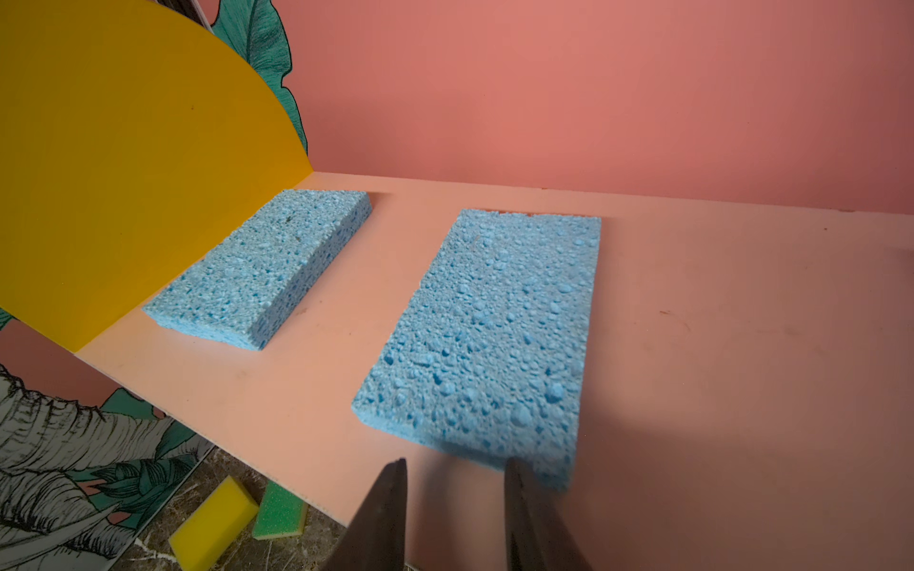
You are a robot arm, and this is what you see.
### Which 3D move takes the yellow sponge at (226,512) to the blue sponge at (471,385), stated as camera left/right, up/down and forward/back distances?
Right by 34.6 cm / up by 27.6 cm / back by 37.0 cm.

### Which horizontal direction in the frame leads the bright green sponge at (283,510) to the blue sponge at (471,385)?
Right.

### Does the blue sponge at (471,385) need to move down or up in the image so that it reaches the bright green sponge at (283,510)?
Down.

### From this view, does the blue sponge at (471,385) appear wider than 10 cm? (Y/N)
N.

### The bright green sponge at (283,510) is staying where it is; to get the blue sponge at (471,385) there, must it go farther from the camera or closer to it?
Farther.

